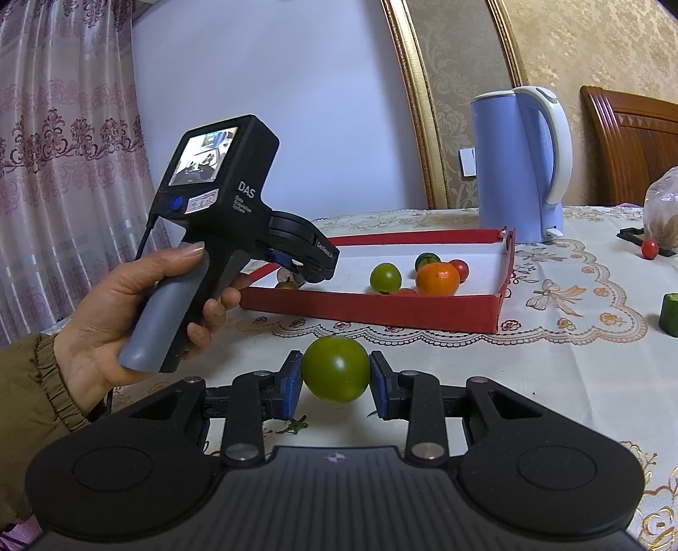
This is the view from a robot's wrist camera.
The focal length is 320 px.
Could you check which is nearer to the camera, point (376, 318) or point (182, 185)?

Point (182, 185)

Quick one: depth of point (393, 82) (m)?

Around 0.934 m

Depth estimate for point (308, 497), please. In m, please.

Around 0.045 m

